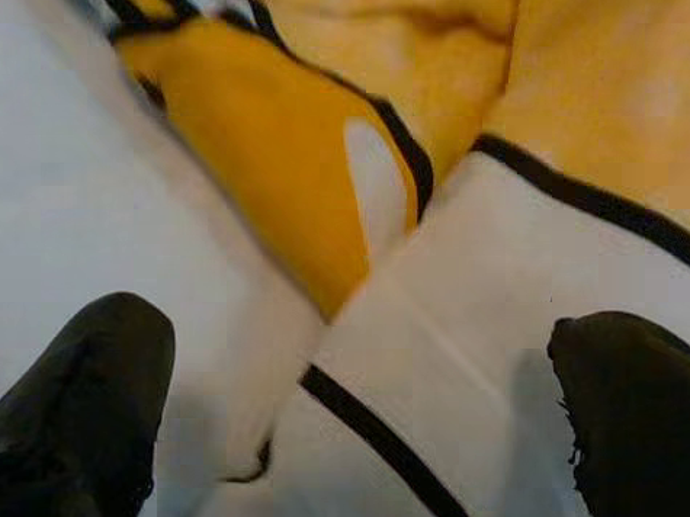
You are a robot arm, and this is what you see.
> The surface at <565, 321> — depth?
Relative to the camera, the surface at <565, 321> sits at a depth of 10.7 cm.
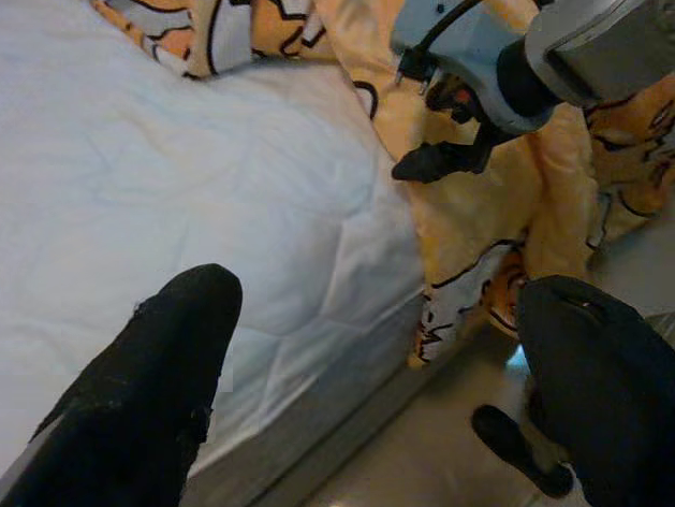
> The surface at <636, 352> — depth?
Relative to the camera, the surface at <636, 352> sits at a depth of 6.7 cm.
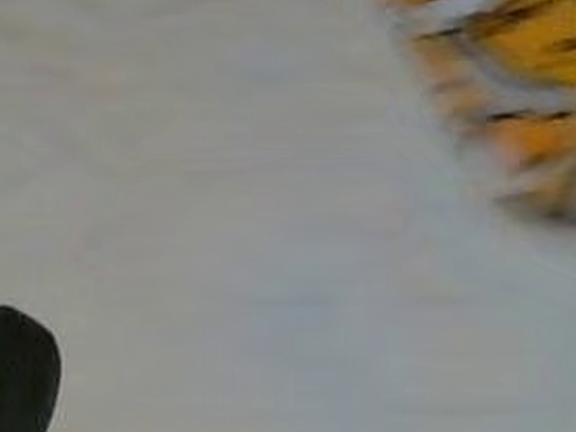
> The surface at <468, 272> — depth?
Relative to the camera, the surface at <468, 272> sits at a depth of 43.0 cm.
